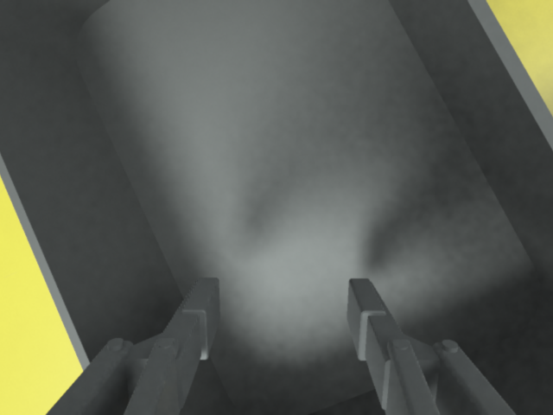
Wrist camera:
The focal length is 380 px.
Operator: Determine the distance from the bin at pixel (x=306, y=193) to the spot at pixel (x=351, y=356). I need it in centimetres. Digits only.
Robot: 8.6
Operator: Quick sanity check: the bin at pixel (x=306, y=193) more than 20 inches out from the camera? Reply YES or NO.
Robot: NO.
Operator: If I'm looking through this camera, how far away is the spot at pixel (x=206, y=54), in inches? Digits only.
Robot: 8.3
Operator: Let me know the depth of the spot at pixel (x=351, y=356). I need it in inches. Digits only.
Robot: 7.6
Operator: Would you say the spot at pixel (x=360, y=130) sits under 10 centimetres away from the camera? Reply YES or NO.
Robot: NO.
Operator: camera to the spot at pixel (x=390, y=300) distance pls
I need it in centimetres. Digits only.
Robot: 18.9
